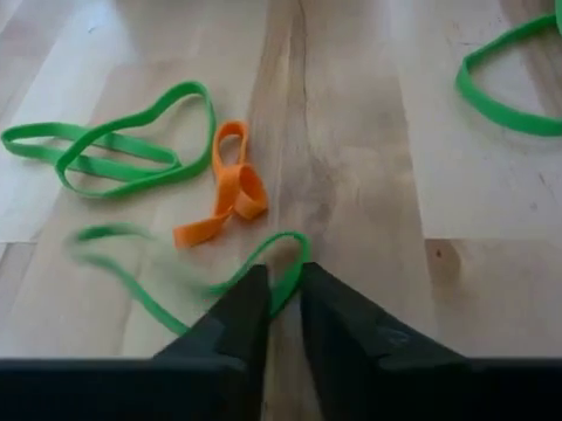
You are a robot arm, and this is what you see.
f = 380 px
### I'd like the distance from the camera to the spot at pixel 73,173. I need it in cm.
14.4 centimetres

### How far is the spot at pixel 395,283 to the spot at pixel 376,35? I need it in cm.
10.9 centimetres

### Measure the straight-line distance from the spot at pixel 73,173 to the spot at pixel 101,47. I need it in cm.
8.2 centimetres

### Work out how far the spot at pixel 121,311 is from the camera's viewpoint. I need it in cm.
11.3 centimetres

